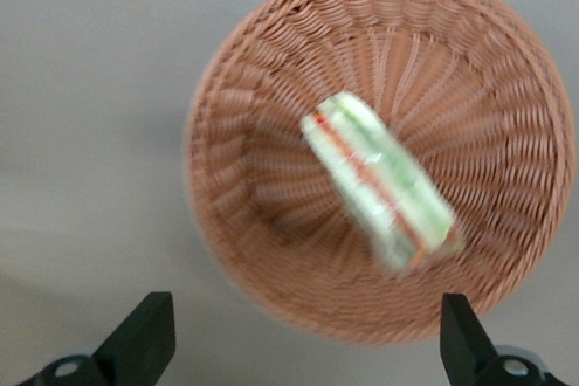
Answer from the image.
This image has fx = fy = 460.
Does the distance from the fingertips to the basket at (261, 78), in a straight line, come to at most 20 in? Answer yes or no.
Yes
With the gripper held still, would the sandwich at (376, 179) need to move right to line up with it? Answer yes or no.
No
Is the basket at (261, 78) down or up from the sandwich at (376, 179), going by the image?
up
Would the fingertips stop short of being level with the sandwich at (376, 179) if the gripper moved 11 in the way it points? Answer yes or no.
No
